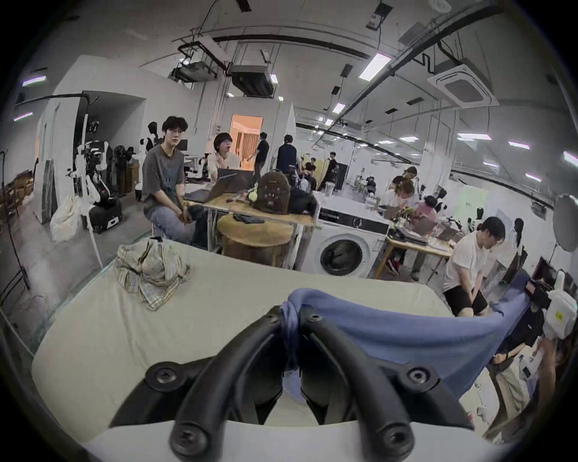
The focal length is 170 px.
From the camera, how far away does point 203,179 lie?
121.59 inches

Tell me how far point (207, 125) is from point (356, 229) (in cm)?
561.8

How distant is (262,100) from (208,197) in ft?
18.134

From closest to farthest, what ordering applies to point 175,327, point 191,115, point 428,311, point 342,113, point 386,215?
point 175,327, point 428,311, point 386,215, point 191,115, point 342,113

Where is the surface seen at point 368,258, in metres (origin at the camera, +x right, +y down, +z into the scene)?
(0.654, 0.219, 1.304)

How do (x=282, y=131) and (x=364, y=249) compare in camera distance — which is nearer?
(x=364, y=249)

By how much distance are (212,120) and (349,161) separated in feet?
18.860

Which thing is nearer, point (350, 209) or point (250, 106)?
point (350, 209)

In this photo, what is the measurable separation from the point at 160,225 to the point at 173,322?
1.007 metres

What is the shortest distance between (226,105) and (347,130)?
5.248 m

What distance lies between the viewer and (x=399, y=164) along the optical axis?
6.203 metres

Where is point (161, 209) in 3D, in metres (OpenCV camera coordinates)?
(-1.062, -0.187, 1.164)

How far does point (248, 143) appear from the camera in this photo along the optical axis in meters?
5.348

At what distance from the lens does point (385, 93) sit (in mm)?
4664

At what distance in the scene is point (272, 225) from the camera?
1.751m

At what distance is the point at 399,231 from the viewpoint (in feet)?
4.249

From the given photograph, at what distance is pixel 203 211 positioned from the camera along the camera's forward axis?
57.78 inches

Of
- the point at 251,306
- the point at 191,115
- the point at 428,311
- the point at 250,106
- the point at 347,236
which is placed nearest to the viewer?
the point at 251,306

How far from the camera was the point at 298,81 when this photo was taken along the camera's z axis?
5.233 meters

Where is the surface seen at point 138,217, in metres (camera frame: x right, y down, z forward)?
(-2.561, -0.250, 2.180)

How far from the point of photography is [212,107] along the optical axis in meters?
4.180

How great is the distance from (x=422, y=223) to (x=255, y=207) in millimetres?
1695

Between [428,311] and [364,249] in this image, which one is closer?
[428,311]
